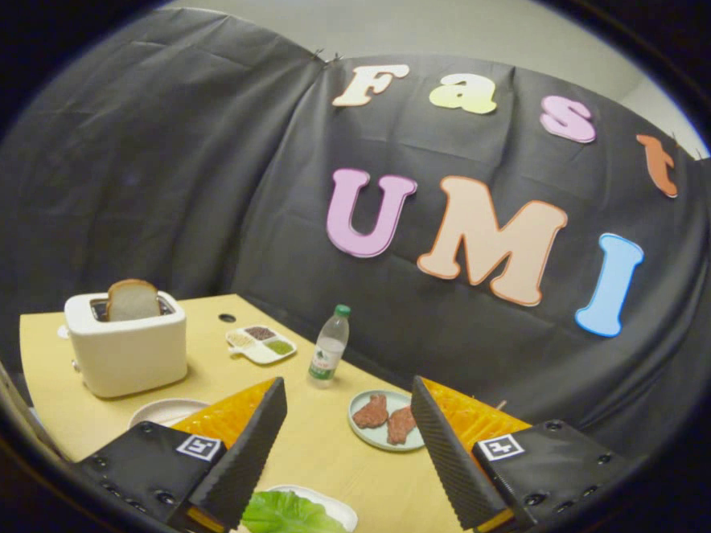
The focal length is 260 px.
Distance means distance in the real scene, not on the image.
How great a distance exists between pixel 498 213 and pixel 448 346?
439 millimetres

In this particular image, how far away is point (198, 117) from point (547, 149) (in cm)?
114.8

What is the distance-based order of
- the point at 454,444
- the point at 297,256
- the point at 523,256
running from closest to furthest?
the point at 454,444, the point at 523,256, the point at 297,256

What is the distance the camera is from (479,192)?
2.078 ft

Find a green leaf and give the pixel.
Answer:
(291, 519)

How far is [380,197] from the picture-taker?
2.527 ft

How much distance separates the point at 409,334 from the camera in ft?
2.390

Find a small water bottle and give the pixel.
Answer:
[328,347]

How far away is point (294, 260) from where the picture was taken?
92.5cm

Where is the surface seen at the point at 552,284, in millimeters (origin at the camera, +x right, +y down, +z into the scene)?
(510, 47, 545)

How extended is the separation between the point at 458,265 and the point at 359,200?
375 mm

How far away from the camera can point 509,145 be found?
0.585 metres

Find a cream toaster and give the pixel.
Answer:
(127, 347)

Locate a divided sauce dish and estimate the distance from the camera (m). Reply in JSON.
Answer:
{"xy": [260, 342], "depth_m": 0.634}

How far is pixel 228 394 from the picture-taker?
42.0cm

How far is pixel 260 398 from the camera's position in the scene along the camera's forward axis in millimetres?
107

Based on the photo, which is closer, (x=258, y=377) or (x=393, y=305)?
(x=258, y=377)

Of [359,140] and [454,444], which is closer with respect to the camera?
[454,444]

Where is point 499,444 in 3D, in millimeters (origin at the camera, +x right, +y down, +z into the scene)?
(48, 66, 57)

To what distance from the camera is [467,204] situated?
25.60 inches

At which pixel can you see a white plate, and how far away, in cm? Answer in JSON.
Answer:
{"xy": [164, 412], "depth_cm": 26.7}

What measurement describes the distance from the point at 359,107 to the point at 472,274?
0.772m

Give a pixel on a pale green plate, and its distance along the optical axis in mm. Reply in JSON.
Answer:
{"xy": [361, 426], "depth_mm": 426}
